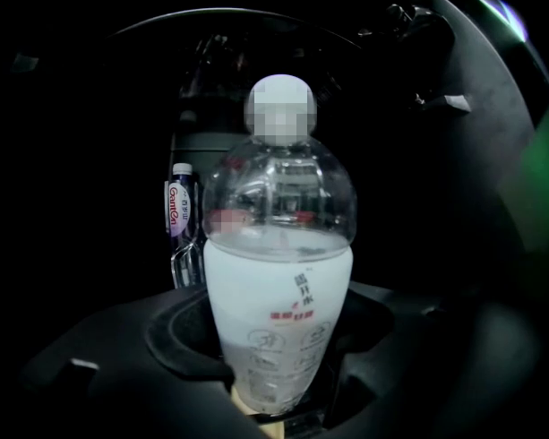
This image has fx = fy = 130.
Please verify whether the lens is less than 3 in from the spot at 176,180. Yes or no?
No
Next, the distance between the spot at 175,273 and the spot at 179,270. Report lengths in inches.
Approximately 0.5 in
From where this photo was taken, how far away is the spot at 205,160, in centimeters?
Approximately 22.7 cm
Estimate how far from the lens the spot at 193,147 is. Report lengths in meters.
Approximately 0.215 m
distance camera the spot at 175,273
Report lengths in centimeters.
Approximately 19.7 cm
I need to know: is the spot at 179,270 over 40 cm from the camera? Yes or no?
No
